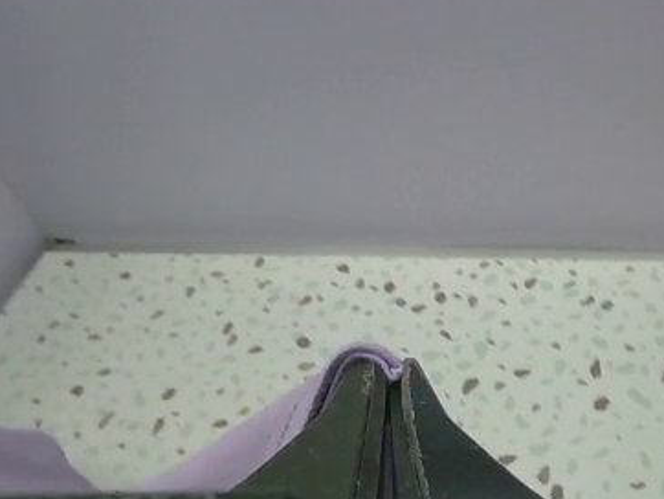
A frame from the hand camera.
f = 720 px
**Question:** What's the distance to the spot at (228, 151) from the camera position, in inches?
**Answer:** 37.4 in

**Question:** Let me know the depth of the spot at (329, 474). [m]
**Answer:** 0.083 m

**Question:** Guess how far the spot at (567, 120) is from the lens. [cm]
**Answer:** 78.0 cm

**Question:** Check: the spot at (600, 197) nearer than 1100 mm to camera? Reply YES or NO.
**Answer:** YES

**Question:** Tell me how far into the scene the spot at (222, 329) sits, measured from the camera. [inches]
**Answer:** 37.1 in

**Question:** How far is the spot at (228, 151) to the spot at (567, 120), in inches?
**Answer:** 16.8 in

